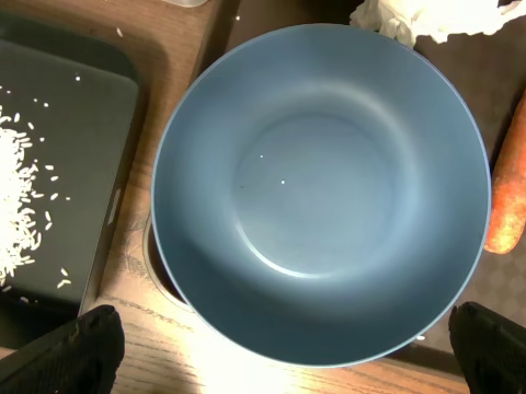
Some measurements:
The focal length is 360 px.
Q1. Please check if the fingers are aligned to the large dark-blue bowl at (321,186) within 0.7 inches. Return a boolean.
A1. false

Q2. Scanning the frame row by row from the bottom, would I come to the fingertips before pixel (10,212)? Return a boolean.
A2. true

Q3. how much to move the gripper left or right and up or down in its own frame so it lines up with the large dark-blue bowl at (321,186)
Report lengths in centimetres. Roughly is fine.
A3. 3 centimetres to the right / 3 centimetres down

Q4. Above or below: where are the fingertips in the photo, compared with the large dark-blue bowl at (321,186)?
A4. below

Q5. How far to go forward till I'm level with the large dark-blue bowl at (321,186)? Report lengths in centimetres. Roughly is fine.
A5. 16 centimetres

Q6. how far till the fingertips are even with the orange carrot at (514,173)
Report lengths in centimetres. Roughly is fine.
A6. 16 centimetres

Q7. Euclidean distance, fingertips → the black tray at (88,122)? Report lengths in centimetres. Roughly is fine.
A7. 21 centimetres

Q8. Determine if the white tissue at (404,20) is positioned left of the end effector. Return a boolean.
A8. false

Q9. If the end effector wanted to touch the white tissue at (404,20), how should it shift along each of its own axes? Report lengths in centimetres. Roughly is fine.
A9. 8 centimetres to the right / 7 centimetres up / 19 centimetres forward

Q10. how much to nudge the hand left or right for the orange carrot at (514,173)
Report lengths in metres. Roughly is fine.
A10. 0.16 metres to the right

